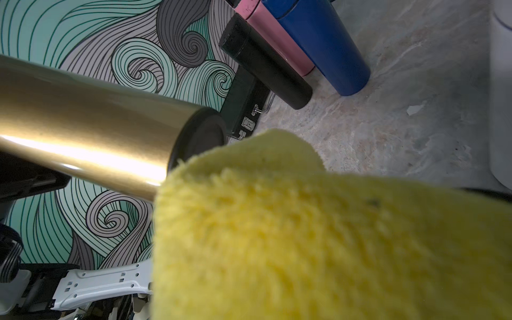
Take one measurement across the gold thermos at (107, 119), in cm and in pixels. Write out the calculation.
Physical size: about 5.7 cm
Endpoints: (92, 182), (116, 85)
Apparent size = sqrt((116 - 92)^2 + (182 - 85)^2) = 100 px
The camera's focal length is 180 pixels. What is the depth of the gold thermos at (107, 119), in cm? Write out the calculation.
Distance from the camera = focal length * physical size / apparent size = 180 * 5.7 / 100 = 10.3 cm
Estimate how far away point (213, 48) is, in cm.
69.2
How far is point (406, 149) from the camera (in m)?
0.255
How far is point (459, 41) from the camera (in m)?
0.251
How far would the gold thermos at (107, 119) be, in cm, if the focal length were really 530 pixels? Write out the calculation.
Distance from the camera = focal length * physical size / apparent size = 530 * 5.7 / 100 = 30.2 cm
